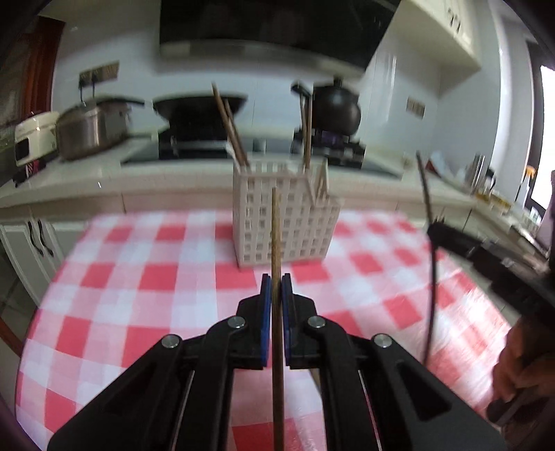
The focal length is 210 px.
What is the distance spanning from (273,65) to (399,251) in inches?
35.57

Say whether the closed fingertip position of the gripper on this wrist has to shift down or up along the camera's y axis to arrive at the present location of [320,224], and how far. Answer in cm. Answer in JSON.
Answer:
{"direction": "up", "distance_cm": 4.0}

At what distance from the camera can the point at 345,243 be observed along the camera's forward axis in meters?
0.40

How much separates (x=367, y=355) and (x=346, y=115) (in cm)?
70.6

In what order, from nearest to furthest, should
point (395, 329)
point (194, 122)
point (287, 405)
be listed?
point (287, 405), point (395, 329), point (194, 122)

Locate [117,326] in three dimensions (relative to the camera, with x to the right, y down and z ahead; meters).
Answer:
(-0.189, 0.117, 0.181)

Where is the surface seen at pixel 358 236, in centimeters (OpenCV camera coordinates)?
(17.5, 1.6, 43.3)

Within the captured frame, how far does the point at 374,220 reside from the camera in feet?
1.67

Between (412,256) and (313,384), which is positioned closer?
(313,384)

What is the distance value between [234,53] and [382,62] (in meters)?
0.80

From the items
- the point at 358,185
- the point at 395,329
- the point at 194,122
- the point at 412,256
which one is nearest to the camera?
the point at 395,329

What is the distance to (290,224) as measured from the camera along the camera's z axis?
285 millimetres

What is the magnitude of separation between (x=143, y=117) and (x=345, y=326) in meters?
1.06

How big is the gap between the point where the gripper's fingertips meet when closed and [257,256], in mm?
171

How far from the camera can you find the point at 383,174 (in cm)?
57.5

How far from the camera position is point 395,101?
3.100 feet

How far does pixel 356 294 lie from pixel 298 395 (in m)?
0.17

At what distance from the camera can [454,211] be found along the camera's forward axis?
68.8 centimetres

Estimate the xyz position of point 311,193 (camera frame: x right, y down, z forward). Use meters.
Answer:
(0.044, -0.044, 0.265)

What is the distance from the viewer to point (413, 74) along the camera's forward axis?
85.1cm

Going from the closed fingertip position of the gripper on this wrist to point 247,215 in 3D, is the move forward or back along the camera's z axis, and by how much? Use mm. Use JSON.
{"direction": "forward", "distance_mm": 129}

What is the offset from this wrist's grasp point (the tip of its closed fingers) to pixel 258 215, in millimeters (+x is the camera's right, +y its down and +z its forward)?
(-23, -51, 133)

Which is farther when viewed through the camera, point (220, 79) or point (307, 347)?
point (220, 79)

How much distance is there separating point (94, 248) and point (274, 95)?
35.82 inches

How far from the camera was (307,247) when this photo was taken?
316mm

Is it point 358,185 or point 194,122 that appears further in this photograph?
point 194,122

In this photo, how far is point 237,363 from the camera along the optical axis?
6.7cm
